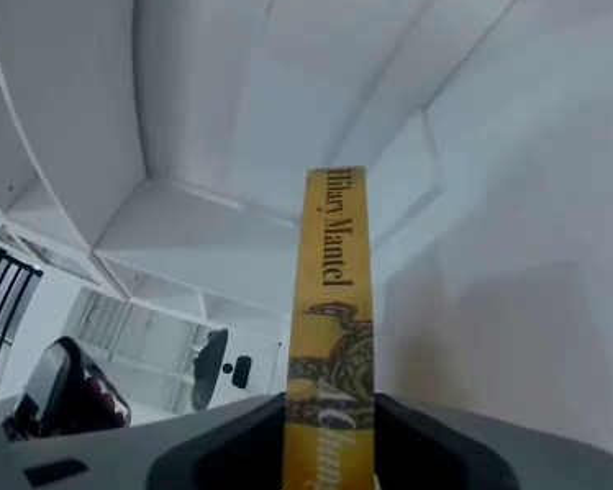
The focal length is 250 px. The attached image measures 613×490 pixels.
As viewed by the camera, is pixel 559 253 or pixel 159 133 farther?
pixel 159 133

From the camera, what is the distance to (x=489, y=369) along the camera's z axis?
4.81 inches

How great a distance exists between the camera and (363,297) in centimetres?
9.7

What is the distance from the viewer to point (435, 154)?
267 millimetres

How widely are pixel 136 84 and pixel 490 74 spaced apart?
59.2cm

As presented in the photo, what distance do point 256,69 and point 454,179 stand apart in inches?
14.08

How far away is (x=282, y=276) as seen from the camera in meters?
0.580

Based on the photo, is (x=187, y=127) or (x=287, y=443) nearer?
(x=287, y=443)

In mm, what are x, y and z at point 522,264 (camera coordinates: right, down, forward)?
(140, 10, 127)

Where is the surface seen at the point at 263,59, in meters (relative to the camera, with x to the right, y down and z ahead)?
(-0.075, -0.301, 0.359)

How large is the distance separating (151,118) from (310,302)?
1.936 feet

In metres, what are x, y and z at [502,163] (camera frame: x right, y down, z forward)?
(0.161, -0.073, 0.168)

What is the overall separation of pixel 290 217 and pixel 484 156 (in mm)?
502

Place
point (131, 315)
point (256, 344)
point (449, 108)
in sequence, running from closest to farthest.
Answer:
point (449, 108), point (256, 344), point (131, 315)

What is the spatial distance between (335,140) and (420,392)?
16.77 inches

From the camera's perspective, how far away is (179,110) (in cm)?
45.7

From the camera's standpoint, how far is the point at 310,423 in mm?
76

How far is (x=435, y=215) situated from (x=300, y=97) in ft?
1.019

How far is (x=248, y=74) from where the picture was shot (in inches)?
15.07

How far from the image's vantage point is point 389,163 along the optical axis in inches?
14.94

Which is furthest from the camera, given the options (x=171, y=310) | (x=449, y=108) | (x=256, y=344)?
(x=256, y=344)

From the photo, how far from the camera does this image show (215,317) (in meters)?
0.737

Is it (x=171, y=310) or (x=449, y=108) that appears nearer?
(x=449, y=108)
